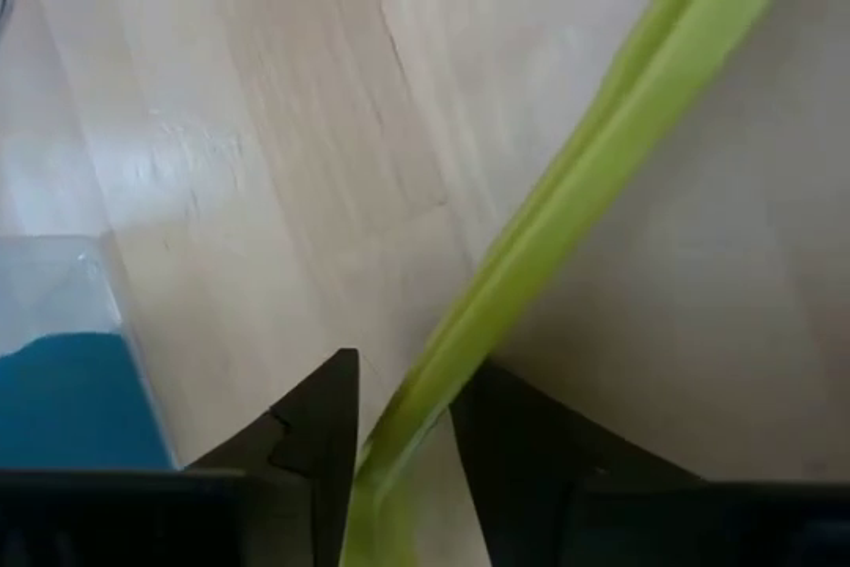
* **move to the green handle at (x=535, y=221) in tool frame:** 20 millimeters right, then 37 millimeters up, then 15 millimeters back.
